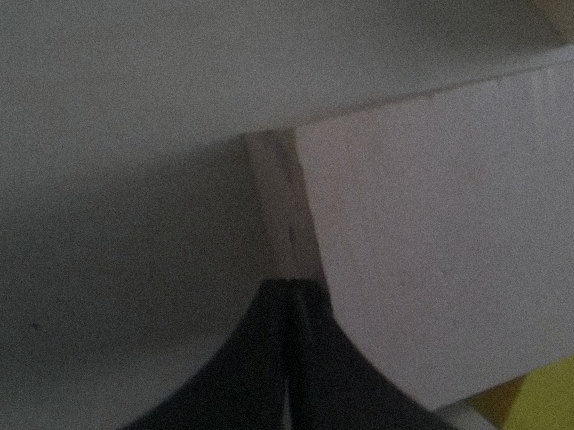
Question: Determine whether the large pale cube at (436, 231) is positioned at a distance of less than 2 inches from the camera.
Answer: no

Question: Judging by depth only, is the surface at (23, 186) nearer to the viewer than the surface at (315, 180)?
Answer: no

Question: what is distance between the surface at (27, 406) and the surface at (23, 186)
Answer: roughly 3.1 inches

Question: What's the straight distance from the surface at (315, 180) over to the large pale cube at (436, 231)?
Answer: roughly 1.3 inches

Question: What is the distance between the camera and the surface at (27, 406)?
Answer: roughly 6.6 inches

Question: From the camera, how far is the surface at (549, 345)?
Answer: roughly 4.7 inches

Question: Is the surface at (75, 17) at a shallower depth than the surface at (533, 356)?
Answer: no

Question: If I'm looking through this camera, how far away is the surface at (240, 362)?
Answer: roughly 3.1 inches

